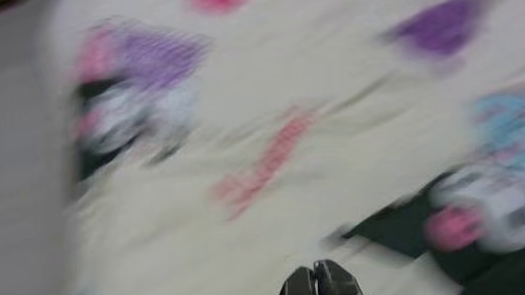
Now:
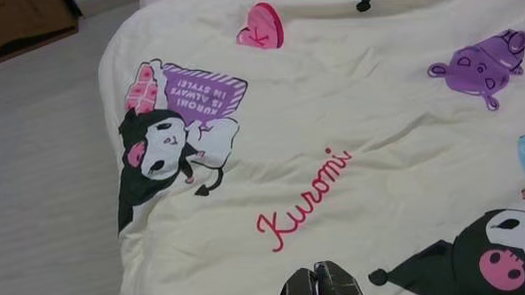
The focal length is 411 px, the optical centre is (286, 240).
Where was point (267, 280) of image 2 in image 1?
[227, 244]
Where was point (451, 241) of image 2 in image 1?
[409, 200]
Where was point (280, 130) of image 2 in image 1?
[239, 93]
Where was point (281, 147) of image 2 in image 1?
[240, 110]
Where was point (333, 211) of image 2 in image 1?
[293, 174]
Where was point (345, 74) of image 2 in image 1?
[304, 36]
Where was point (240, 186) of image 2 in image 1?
[198, 151]
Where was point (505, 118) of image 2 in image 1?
[463, 78]
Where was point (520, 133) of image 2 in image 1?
[478, 92]
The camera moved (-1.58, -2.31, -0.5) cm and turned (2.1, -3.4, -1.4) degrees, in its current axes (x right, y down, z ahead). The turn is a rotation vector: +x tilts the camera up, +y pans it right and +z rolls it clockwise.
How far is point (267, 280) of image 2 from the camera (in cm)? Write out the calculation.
Match in image 1: (227, 244)
Lens distortion: small
Corrected for the turn = (227, 244) rotated by (-2.1, 3.4, 1.4) degrees = (251, 258)
Parallax in y = 258 - 280 = -22 px
Pixels from centre = 258 - 240 = 18 px
Depth = (focal length * move down - pixels from centre * move ahead) / parallax = (411 * (-2.31) - 18 * (-0.5)) / (-22) = (-949.41 - (-9)) / (-22) = -940.41 / (-22) = 42.7 cm
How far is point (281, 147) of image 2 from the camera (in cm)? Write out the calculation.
Match in image 1: (240, 110)
Lens distortion: small
Corrected for the turn = (240, 110) rotated by (-2.1, 3.4, 1.4) degrees = (268, 126)
Parallax in y = 126 - 147 = -21 px
Pixels from centre = 126 - 240 = -114 px
Depth = (focal length * move down - pixels from centre * move ahead) / parallax = (411 * (-2.31) - (-114) * (-0.5)) / (-21) = (-949.41 - 57) / (-21) = -1006.41 / (-21) = 47.9 cm
